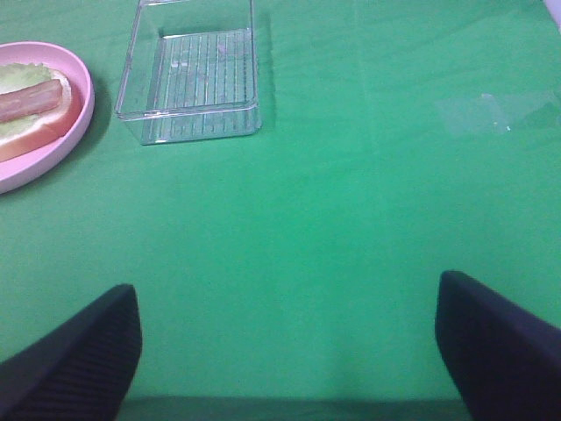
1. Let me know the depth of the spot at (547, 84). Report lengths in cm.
44.6 centimeters
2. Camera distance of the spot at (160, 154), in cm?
43.4 centimeters
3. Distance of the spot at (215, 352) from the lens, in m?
0.325 meters
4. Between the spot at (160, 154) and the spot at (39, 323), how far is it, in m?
0.179 meters
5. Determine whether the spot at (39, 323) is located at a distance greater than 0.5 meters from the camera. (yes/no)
no
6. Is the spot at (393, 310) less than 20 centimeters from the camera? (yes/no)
no
